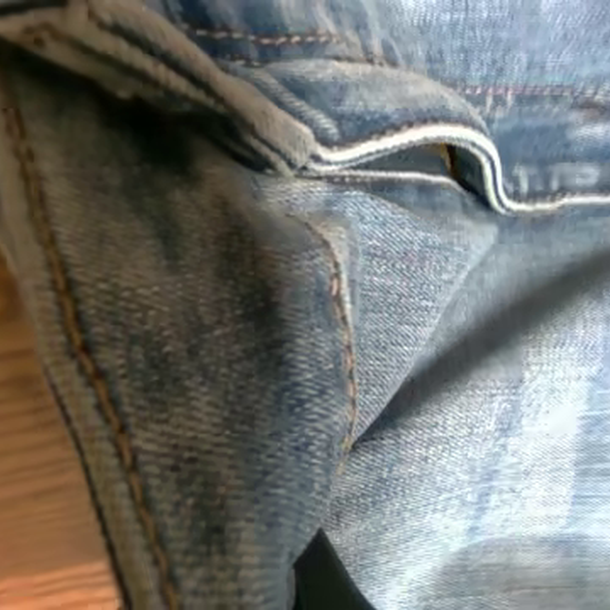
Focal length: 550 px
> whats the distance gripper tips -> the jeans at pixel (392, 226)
0.112 meters.
